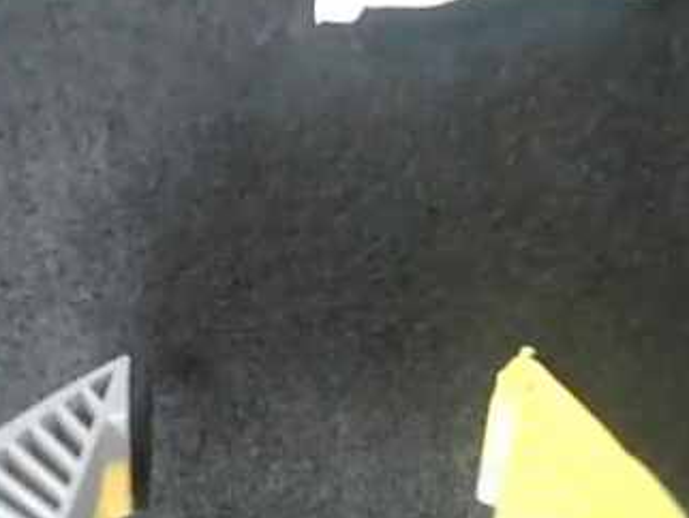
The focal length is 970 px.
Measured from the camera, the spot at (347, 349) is 0.128 m away.
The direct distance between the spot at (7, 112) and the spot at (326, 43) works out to 0.040 m.
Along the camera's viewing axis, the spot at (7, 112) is 0.115 m out.
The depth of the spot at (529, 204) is 0.125 m.
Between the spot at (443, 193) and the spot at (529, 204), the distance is 0.010 m.
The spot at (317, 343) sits 0.127 m from the camera.
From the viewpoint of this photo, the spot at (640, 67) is 0.121 m away.
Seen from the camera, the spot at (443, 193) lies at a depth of 0.123 m.
